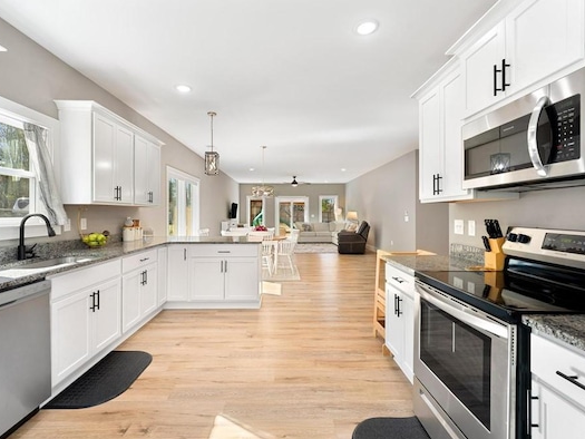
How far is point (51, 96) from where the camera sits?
274cm

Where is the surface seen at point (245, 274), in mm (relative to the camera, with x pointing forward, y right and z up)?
(3999, -616, -719)

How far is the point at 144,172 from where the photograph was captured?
397 cm

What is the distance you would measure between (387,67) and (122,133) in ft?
9.49

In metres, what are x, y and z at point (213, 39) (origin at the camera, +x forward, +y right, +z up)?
(2.48, -0.64, 1.45)

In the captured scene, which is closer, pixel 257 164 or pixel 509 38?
pixel 509 38

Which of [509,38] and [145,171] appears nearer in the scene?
[509,38]

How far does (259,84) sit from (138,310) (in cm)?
273

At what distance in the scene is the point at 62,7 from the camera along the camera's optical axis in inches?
82.2

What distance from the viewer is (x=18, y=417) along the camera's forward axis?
172cm

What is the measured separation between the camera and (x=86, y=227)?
3.23m

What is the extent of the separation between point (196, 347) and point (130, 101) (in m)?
3.10

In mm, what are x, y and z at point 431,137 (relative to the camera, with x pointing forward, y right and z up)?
(2561, 1141, 673)

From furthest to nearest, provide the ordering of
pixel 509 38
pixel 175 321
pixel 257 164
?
pixel 257 164
pixel 175 321
pixel 509 38

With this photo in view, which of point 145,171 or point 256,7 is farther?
point 145,171

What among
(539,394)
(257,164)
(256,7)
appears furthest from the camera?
(257,164)

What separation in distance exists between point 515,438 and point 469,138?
5.31ft

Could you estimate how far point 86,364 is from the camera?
7.79 ft

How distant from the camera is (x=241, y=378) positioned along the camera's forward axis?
2.36m

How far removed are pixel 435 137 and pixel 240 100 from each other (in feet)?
7.82

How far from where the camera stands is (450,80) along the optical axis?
7.43ft

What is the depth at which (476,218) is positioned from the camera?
97.9 inches

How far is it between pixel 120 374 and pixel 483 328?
2.51 metres
